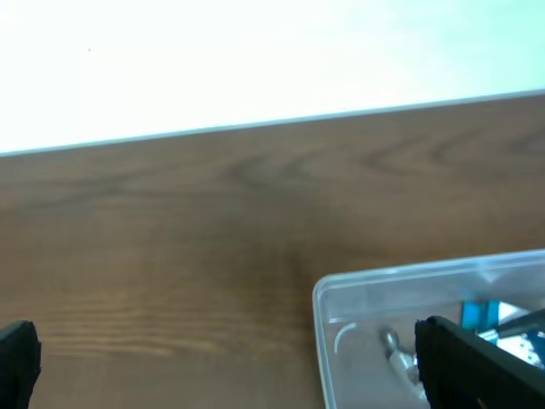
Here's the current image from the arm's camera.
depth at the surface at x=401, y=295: 391 millimetres.
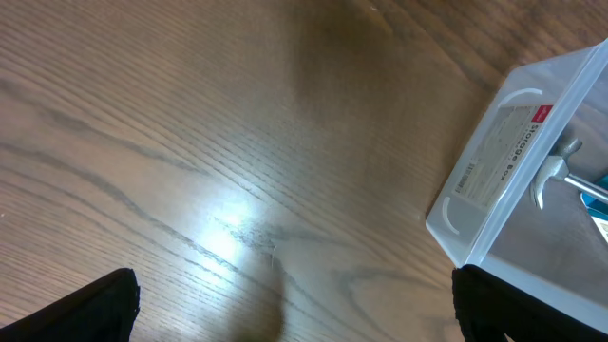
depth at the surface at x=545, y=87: 207 millimetres.
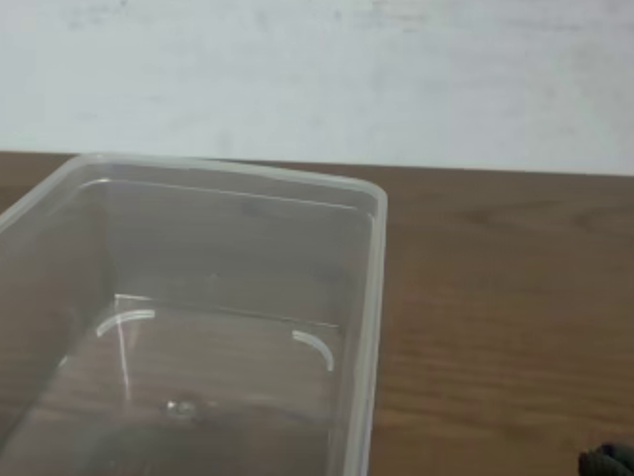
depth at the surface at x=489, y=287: 448 millimetres.
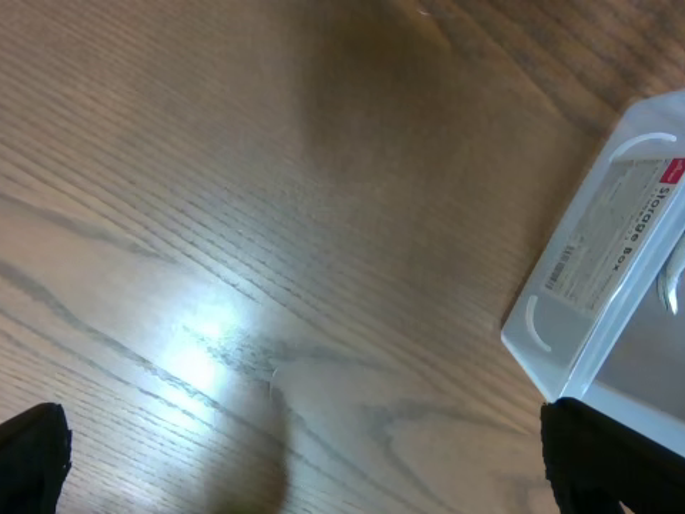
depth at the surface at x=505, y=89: 269 millimetres.
